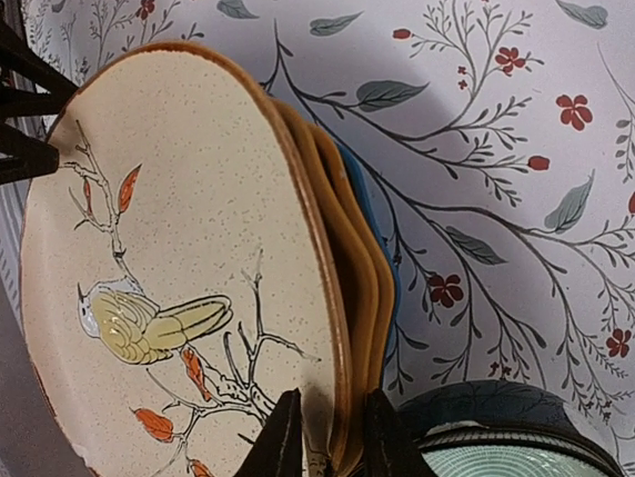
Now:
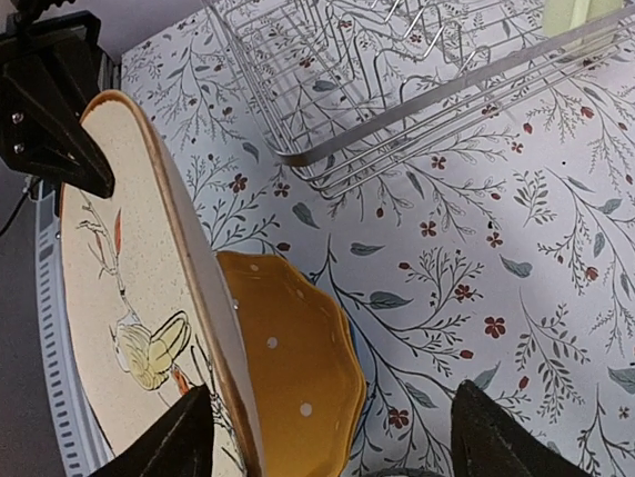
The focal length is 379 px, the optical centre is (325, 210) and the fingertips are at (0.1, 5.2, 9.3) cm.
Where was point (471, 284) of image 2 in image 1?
[519, 44]
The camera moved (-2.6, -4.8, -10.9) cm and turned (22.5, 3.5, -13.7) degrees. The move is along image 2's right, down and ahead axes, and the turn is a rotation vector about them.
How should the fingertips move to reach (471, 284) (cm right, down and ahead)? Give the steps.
Match in image 1: (519, 44)
Lens distortion: too large to triangulate
Depth ≈ 26.8 cm
Right of the camera ≈ 11.0 cm
Down from the camera ≈ 5.6 cm
Offset = (right, down, depth) − fingertips = (11.0, 5.6, 26.8) − (0.1, 5.2, 9.3) = (10.9, 0.4, 17.5) cm
Between the fingers? no
